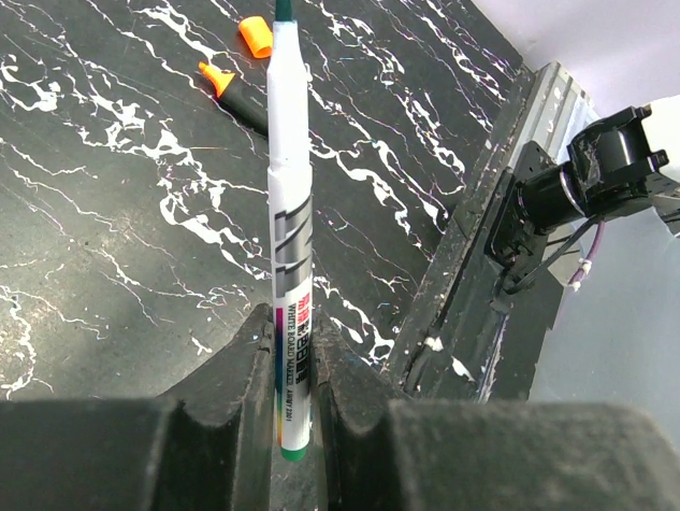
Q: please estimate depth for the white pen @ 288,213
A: I'd say 3.8 inches.
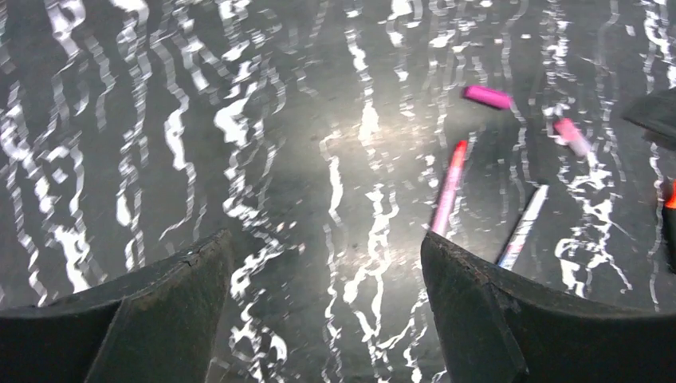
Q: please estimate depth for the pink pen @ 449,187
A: I'd say 12.9 inches.
